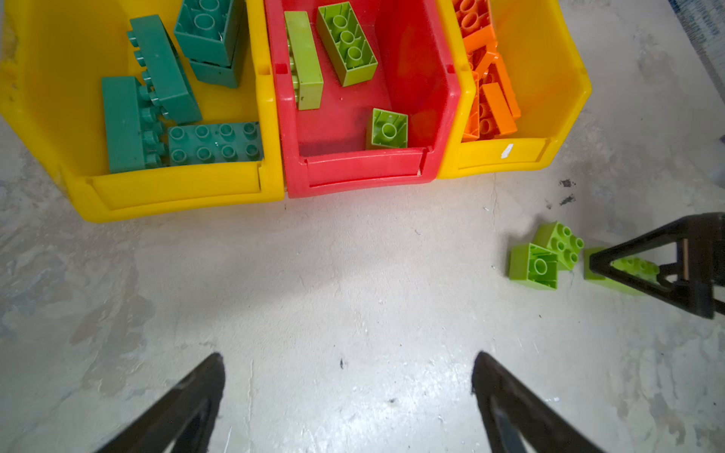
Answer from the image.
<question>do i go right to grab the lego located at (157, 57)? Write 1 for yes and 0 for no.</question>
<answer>0</answer>
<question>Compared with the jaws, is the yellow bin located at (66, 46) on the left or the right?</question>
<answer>Left</answer>
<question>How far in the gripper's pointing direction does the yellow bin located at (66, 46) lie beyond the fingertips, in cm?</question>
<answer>11 centimetres</answer>
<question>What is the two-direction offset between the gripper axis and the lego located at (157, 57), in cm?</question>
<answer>Left 13 centimetres / up 10 centimetres</answer>
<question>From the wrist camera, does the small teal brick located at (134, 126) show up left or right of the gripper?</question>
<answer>Left</answer>
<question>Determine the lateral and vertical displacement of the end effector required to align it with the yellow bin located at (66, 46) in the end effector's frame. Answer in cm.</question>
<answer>Left 16 centimetres / up 11 centimetres</answer>
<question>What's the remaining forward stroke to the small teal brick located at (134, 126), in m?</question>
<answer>0.11 metres</answer>
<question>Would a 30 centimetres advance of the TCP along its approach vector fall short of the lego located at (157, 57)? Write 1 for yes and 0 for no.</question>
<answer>0</answer>
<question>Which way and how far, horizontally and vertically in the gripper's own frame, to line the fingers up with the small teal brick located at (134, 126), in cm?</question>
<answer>Left 14 centimetres / up 6 centimetres</answer>
